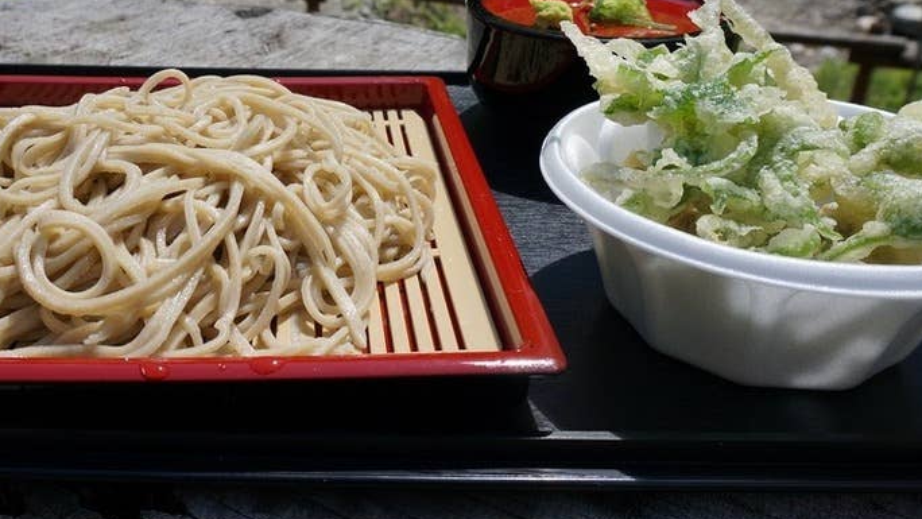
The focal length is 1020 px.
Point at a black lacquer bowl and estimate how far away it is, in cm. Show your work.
Position in the image: (543, 50)
Edge pixels: (468, 64), (700, 2)
Apparent size = √((700 - 468)² + (64 - 2)²) = 240 px
Actual size ≈ 8.5 cm
Depth = focal length × actual size / apparent size = 1020 × 8.5 / 240 = 36.1 cm
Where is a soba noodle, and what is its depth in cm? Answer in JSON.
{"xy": [140, 227], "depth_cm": 30.6}
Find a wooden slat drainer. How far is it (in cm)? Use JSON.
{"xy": [388, 325], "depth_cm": 28.1}
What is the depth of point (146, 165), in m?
0.323
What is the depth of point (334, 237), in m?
0.306
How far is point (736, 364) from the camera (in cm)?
25.5
